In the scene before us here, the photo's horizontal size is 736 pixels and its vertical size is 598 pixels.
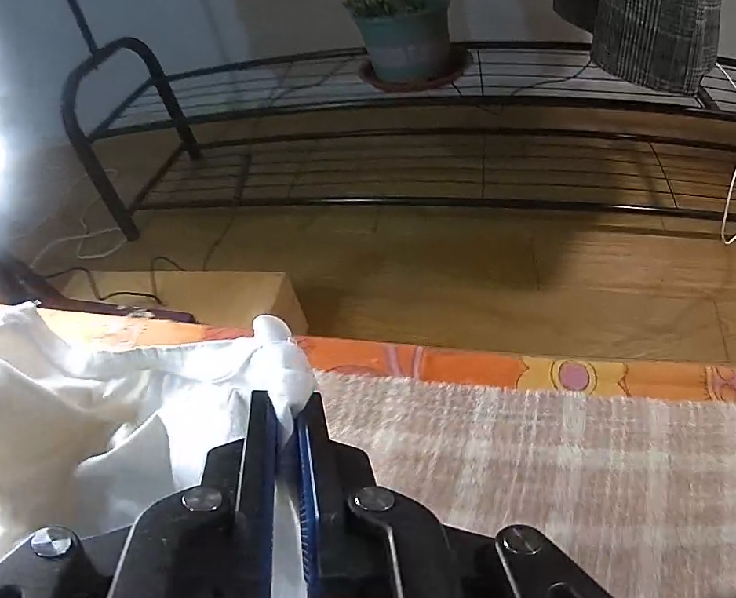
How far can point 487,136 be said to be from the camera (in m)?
0.977

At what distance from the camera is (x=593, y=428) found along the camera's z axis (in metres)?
0.217

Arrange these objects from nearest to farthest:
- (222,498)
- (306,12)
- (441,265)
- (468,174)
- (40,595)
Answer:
(40,595)
(222,498)
(441,265)
(468,174)
(306,12)

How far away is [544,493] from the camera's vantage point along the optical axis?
20.0 centimetres

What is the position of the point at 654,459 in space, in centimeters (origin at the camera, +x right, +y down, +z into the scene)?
(14.5, 7.8, 19.9)

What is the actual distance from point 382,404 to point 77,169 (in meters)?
1.424

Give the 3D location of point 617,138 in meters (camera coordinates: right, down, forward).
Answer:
(0.549, -0.327, 0.898)

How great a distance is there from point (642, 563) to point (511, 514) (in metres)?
0.070

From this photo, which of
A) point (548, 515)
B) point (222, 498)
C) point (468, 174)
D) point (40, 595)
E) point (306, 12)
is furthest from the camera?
point (306, 12)

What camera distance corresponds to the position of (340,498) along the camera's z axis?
0.085 metres

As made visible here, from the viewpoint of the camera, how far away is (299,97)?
0.822 metres

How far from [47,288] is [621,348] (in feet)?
2.441

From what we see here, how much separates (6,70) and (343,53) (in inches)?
51.87

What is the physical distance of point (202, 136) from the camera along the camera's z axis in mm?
1180

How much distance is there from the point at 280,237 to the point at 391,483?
71.0 centimetres

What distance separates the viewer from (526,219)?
81.1 cm

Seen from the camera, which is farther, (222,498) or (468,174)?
(468,174)

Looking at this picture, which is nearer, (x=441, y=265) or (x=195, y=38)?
(x=441, y=265)

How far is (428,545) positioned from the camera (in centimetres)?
7.1

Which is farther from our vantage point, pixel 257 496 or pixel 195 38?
pixel 195 38

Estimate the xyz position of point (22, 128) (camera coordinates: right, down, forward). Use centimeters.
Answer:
(-129.3, -65.7, 140.8)

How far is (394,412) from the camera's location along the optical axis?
9.55 inches

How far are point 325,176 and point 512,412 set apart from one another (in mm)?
812
